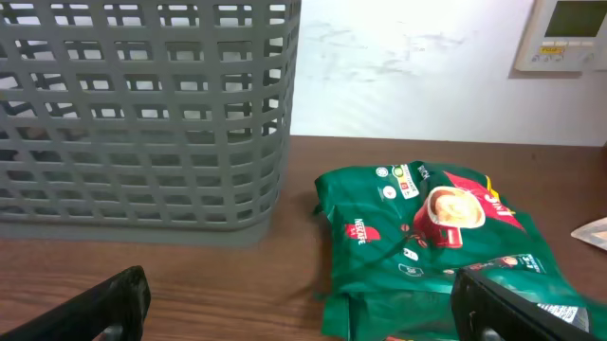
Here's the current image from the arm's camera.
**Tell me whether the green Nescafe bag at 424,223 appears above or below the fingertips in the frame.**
above

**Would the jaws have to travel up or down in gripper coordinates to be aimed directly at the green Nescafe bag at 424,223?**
down

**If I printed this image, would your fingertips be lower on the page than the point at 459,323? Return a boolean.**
false

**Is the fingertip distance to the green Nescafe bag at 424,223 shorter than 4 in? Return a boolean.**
false

